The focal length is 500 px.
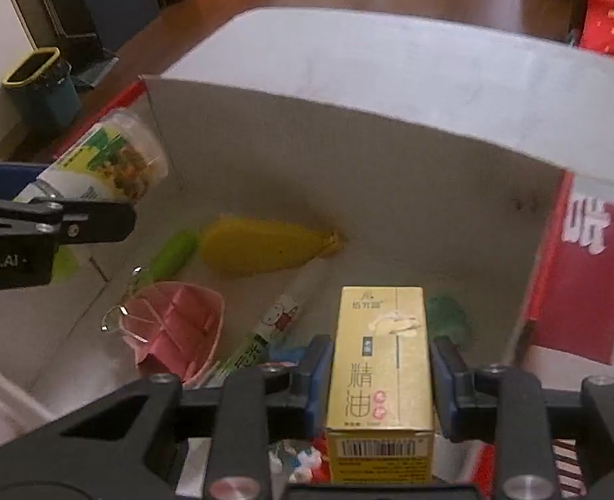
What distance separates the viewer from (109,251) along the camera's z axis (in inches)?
13.55

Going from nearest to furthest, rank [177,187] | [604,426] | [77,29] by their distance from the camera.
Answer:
[604,426], [177,187], [77,29]

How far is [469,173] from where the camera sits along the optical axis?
0.799 ft

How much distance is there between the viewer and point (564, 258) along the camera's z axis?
299 millimetres

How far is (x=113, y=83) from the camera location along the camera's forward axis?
1916 mm

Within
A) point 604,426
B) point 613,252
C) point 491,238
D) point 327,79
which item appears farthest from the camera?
point 327,79

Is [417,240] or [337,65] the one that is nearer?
[417,240]

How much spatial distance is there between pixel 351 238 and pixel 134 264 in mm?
162

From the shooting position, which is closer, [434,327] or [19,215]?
[19,215]

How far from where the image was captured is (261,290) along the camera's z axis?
324mm

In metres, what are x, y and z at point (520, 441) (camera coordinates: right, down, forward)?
(0.031, 0.029, 0.066)

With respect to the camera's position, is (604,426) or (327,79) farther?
(327,79)

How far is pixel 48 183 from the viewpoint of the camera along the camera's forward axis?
19.4cm

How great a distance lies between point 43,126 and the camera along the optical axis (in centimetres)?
173.3

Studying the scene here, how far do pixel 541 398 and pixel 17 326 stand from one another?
0.30 m

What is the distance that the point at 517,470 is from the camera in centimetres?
5.9

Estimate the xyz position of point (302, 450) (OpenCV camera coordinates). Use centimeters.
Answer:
(-0.5, 10.1, 23.8)

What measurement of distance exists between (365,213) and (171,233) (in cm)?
15.2

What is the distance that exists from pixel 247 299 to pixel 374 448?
0.22 meters

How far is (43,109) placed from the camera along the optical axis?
5.462 feet

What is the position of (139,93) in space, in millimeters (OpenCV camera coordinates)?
(-119, -105, 321)

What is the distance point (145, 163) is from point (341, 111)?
4.22 inches

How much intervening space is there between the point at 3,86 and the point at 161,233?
180.6cm
